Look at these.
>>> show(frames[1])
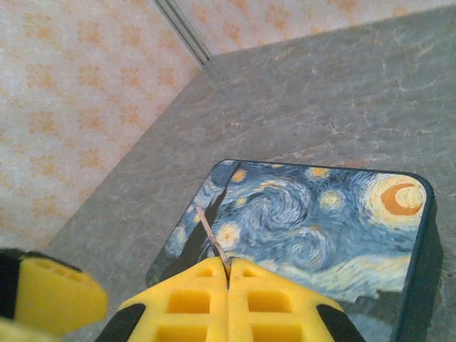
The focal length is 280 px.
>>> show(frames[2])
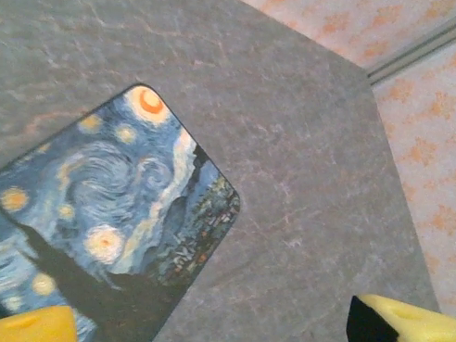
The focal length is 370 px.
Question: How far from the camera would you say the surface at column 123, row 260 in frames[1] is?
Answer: approximately 38.4 cm

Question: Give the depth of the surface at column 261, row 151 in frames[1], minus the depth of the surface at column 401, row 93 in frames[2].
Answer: -43.8 cm

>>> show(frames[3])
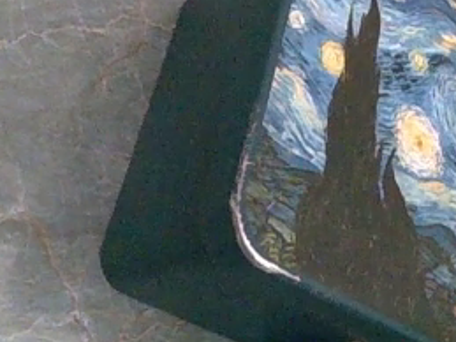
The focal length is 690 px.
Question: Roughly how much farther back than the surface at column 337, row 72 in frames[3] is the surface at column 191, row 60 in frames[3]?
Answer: approximately 3.2 cm

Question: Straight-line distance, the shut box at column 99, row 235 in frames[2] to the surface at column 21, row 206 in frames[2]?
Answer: approximately 4.5 cm

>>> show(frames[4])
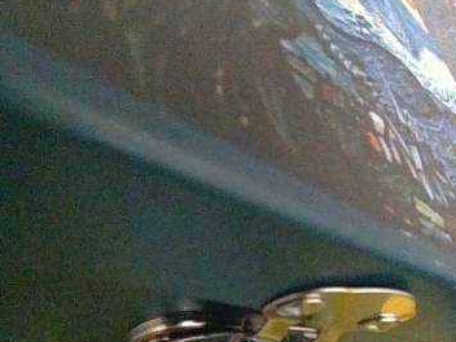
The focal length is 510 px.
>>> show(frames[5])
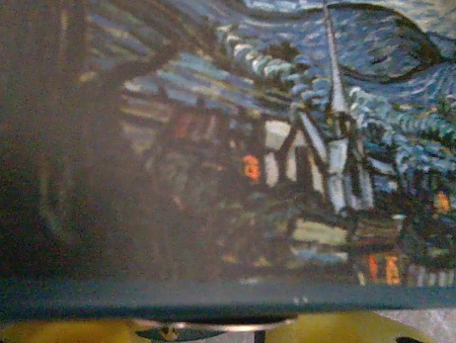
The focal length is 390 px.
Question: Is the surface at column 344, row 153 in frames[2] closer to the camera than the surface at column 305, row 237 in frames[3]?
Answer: no

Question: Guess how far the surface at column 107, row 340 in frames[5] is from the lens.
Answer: approximately 6.5 cm

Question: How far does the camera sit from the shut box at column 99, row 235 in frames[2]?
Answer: approximately 20.9 cm

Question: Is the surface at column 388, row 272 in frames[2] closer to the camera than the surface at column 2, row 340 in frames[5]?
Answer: no

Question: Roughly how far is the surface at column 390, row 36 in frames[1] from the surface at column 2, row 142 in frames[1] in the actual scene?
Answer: approximately 70.8 cm

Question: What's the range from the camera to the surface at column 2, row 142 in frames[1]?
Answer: approximately 55.7 cm

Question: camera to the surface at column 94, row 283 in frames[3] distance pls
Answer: approximately 21.9 cm

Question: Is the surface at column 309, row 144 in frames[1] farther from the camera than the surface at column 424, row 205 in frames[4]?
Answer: yes

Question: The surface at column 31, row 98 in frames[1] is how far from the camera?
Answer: approximately 57.1 cm

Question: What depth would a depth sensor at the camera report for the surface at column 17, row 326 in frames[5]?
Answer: approximately 6.8 cm

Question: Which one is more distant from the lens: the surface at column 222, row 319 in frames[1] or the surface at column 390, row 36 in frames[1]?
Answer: the surface at column 390, row 36 in frames[1]

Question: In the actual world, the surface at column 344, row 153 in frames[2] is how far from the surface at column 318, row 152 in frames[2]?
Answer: approximately 7.5 cm

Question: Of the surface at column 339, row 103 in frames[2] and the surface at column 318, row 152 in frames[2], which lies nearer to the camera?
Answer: the surface at column 318, row 152 in frames[2]

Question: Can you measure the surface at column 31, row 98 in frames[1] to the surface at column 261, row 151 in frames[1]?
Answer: approximately 51.5 cm

